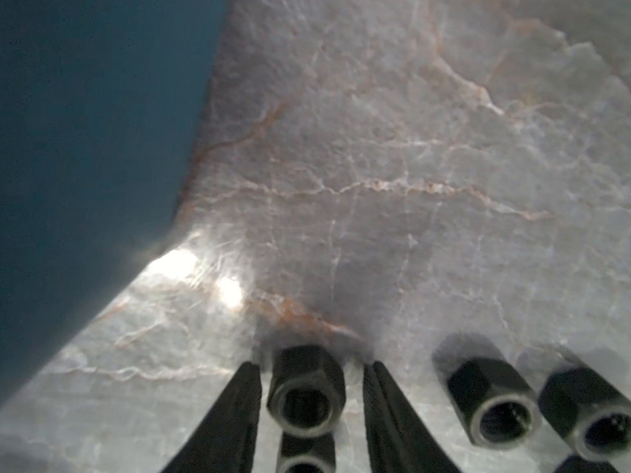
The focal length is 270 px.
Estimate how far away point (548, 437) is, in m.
0.107
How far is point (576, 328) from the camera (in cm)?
9.3
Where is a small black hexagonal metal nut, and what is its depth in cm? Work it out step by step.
Location: (305, 402)
Edge pixels: (270, 385), (346, 397)
Size in pixels = sqrt((346 - 270)^2 + (397 - 385)^2) = 77 px
True size ≈ 2.4 cm
Depth = focal length * true size / size in pixels = 270 * 2.4 / 77 = 8.4 cm
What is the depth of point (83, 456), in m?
0.111
